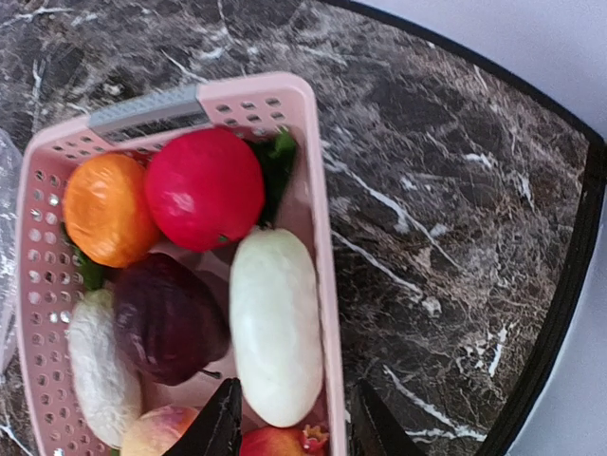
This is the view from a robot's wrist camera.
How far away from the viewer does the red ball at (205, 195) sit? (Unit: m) roughly 0.173 meters
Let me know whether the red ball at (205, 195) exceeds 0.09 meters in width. nope
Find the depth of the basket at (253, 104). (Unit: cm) roughly 17.9 centimeters
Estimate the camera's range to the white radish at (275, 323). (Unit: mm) roughly 174 millimeters
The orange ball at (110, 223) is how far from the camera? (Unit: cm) roughly 18.8 centimeters
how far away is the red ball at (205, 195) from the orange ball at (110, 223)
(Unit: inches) roughly 2.9 inches
